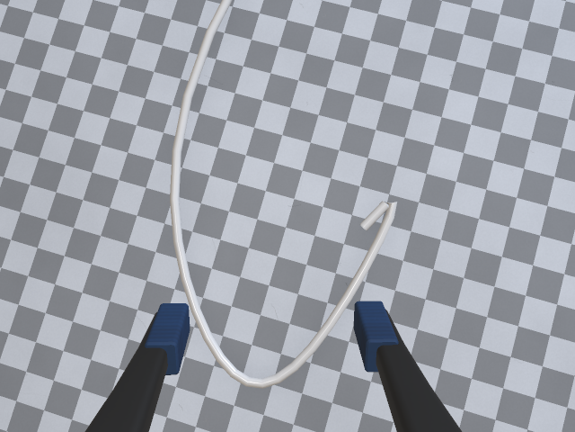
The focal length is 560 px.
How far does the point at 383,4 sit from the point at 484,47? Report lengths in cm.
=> About 5 centimeters.
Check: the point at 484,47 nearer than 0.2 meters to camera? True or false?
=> False.
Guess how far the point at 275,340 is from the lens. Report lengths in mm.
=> About 253 millimeters.
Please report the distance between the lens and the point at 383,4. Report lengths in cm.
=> About 27 centimeters.
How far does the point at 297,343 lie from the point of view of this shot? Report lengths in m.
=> About 0.25 meters.
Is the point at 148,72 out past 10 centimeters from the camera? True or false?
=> True.
